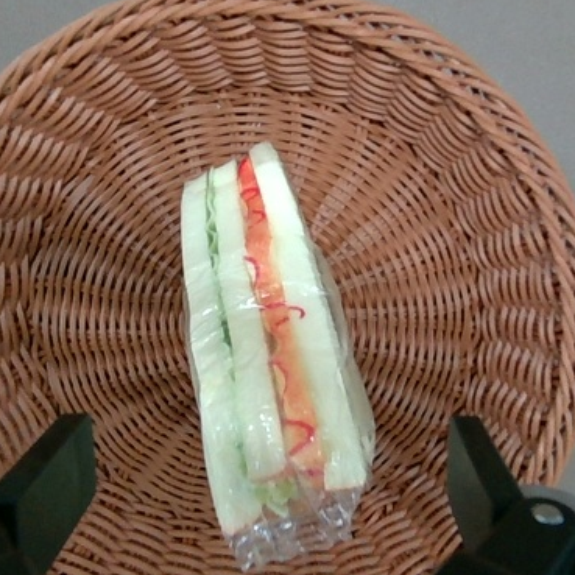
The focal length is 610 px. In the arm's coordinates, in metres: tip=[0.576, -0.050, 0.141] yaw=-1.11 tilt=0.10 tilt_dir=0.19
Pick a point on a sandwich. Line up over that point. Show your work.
Sandwich: pixel (270, 348)
Where the gripper would land: (279, 391)
Error right in the picture ≈ -0.004 m
Error up in the picture ≈ 0.011 m
Picture right, in the arm's axes = (cos(yaw), sin(yaw)) = (cos(-1.11), sin(-1.11)) = (0.445, -0.896)
Picture up, in the arm's axes = (-sin(yaw), cos(yaw)) = (0.896, 0.445)
Move = error right × picture right + error up × picture up = -0.004 × (0.445, -0.896) + 0.011 × (0.896, 0.445) = (0.008, 0.008) m
New position = tip + move = (0.576, -0.050) + (0.008, 0.008) = (0.584, -0.042) m
Length of the move = √(0.008² + 0.008²) = 0.011 m
Already lined up (within 0.02 m)? 0.011 < 0.02, so yes
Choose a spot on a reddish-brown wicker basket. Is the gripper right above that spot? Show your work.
Reddish-brown wicker basket: pixel (52, 240)
Where the gripper would land: (279, 391)
Error right in the picture ≈ -0.113 m
Error up in the picture ≈ 0.040 m
Picture right, in the arm's axes = (cos(yaw), sin(yaw)) = (cos(-1.11), sin(-1.11)) = (0.445, -0.896)
Picture up, in the arm's axes = (-sin(yaw), cos(yaw)) = (0.896, 0.445)
Move = error right × picture right + error up × picture up = -0.113 × (0.445, -0.896) + 0.040 × (0.896, 0.445) = (-0.014, 0.119) m
New position = tip + move = (0.576, -0.050) + (-0.014, 0.119) = (0.562, 0.069) m
Length of the move = √((-0.014)² + 0.119²) = 0.120 m
Lined up (within 0.02 m)? 0.120 ≥ 0.02, so no
